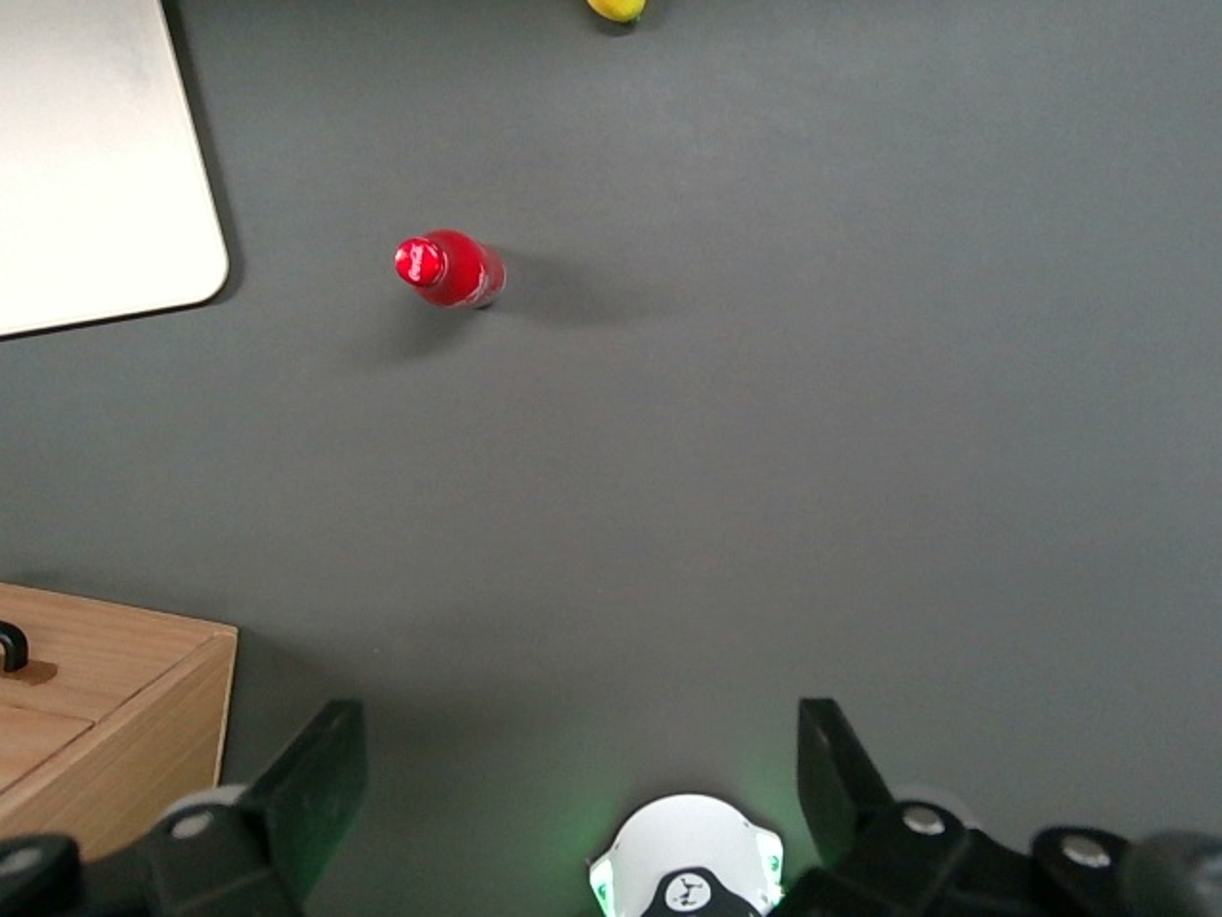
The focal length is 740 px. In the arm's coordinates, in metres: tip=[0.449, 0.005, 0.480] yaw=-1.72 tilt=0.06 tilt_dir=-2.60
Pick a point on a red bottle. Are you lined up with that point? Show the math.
Red bottle: at (455, 272)
Spot straight below the gripper: (587, 421)
Offset right in the picture ≈ -0.081 m
Offset up in the picture ≈ 0.117 m
Picture right, in the arm's axes = (cos(yaw), sin(yaw)) = (cos(-1.72), sin(-1.72)) = (-0.149, -0.989)
Picture up, in the arm's axes = (-sin(yaw), cos(yaw)) = (0.989, -0.149)
Move = offset right × picture right + offset up × picture up = -0.081 × (-0.149, -0.989) + 0.117 × (0.989, -0.149) = (0.128, 0.063) m
Goal = tip + move = (0.449, 0.005) + (0.128, 0.063) = (0.577, 0.068) m
Distance to move = √(0.128² + 0.063²) = 0.143 m
Lined up (within 0.02 m)? 0.143 ≥ 0.02, so no
